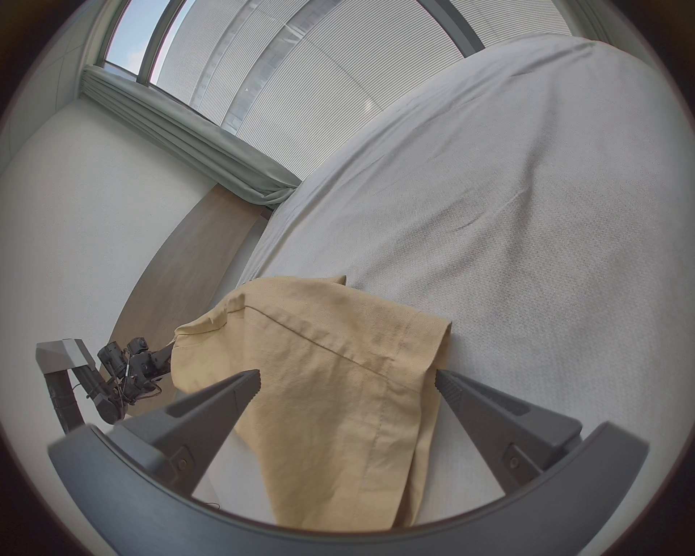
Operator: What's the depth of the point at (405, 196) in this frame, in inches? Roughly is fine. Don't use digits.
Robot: nine inches
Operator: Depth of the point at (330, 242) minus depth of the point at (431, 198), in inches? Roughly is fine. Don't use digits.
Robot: five inches
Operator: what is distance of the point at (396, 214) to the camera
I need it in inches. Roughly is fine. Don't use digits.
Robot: nine inches
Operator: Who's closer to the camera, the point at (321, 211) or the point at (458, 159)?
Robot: the point at (458, 159)
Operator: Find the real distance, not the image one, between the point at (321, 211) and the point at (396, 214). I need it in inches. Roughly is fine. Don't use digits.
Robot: eleven inches
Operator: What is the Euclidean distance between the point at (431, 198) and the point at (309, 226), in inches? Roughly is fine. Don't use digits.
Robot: thirteen inches
